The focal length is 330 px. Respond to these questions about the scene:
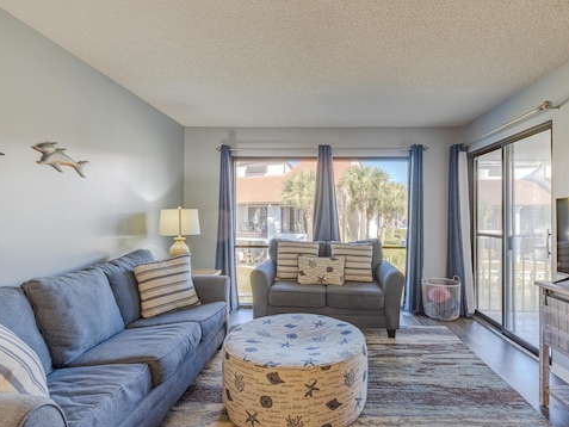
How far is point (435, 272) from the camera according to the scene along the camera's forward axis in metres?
4.18

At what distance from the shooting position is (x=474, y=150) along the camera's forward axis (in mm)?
3804

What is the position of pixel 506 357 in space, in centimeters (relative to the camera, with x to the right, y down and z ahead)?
(198, 128, 268)

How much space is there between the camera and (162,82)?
3.08 m

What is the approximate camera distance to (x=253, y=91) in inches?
125

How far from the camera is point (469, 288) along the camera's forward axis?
3.79 meters

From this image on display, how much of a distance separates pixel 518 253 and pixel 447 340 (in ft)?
3.69

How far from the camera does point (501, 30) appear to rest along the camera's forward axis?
1926mm

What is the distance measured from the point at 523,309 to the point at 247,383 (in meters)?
2.78

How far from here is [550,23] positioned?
1.82 metres

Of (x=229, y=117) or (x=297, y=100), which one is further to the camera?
(x=229, y=117)

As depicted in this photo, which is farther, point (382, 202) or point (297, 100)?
point (382, 202)

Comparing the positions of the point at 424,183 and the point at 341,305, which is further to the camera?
the point at 424,183

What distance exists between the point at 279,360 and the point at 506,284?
2689 millimetres

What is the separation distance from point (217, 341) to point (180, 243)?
119 cm

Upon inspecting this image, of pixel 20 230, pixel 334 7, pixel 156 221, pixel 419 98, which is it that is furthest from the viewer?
pixel 156 221

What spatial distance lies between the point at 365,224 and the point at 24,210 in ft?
11.5

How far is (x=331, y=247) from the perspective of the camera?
3899mm

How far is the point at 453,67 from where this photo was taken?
2.45 meters

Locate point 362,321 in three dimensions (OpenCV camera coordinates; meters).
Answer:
(0.80, 1.09, 3.22)

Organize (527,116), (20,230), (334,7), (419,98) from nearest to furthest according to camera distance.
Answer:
1. (334,7)
2. (20,230)
3. (527,116)
4. (419,98)

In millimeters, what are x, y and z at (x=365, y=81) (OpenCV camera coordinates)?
(724, -1159, 2804)

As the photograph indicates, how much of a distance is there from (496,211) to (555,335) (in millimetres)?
1816
